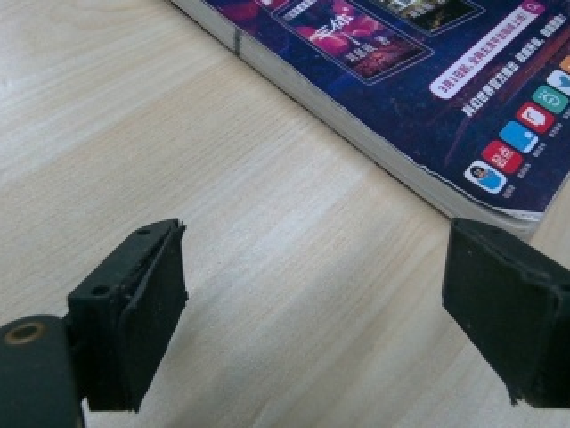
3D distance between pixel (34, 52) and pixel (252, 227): 12.1 centimeters
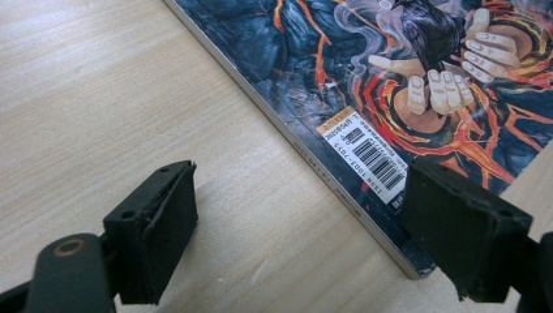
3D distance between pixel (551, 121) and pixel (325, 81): 10.2 centimeters
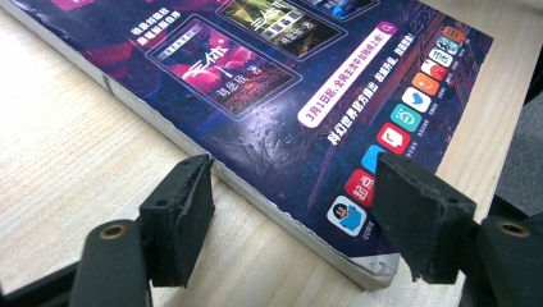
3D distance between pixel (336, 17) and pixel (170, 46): 9.1 centimeters
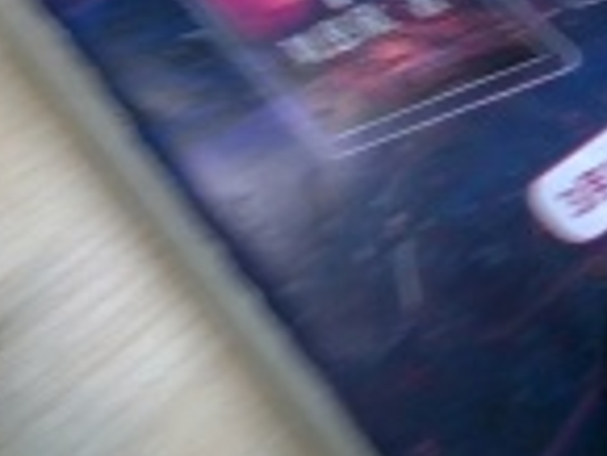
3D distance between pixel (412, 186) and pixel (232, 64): 2.9 centimeters
